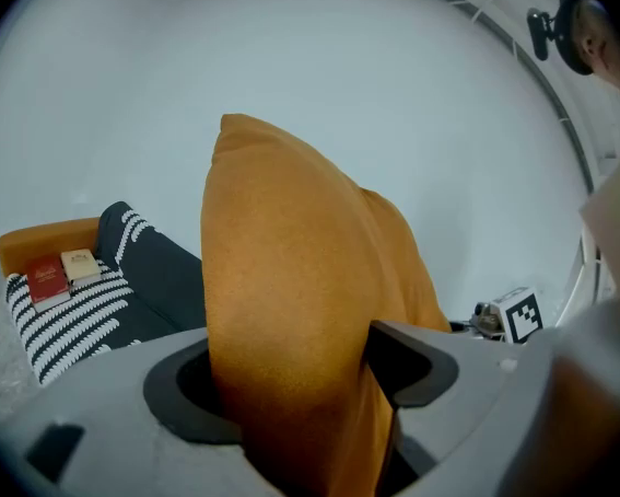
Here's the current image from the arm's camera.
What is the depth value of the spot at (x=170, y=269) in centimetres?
54.0

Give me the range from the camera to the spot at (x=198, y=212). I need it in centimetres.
56.0

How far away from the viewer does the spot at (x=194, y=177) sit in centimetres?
53.3

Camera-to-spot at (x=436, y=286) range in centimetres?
55.6

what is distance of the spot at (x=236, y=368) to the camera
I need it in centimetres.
5.0

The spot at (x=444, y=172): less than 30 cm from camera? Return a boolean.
false

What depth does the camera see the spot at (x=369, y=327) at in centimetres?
7.7

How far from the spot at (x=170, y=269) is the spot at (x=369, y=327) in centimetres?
74.9

